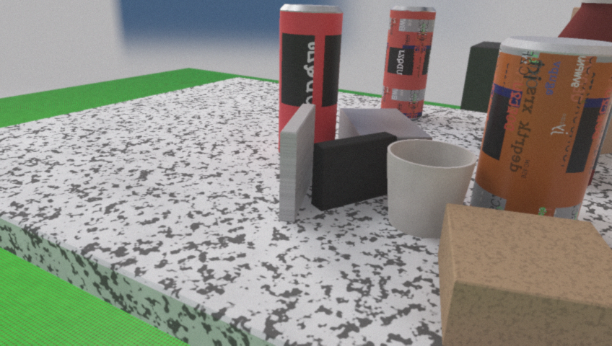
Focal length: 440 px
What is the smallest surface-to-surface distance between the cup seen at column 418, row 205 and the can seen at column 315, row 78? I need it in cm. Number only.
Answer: 9.6
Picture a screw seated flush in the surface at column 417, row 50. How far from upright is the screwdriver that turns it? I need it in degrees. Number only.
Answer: 90
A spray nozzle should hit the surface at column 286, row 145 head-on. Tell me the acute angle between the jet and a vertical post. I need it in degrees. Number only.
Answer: 90
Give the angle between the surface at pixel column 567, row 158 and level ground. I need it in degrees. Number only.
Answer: 90
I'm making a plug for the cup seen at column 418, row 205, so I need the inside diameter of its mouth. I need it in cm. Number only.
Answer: 5.2
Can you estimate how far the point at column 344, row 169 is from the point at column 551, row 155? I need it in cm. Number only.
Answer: 12.7
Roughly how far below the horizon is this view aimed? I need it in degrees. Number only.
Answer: 22
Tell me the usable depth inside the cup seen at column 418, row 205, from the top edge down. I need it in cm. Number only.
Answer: 4.6
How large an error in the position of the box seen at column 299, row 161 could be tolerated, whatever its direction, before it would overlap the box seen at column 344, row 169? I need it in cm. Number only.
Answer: 0.7
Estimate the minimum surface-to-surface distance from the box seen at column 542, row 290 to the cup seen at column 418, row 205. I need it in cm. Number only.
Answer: 1.5
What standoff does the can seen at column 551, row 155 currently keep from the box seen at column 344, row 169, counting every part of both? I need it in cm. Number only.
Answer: 5.8
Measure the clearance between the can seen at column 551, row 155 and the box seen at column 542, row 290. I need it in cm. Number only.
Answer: 2.7
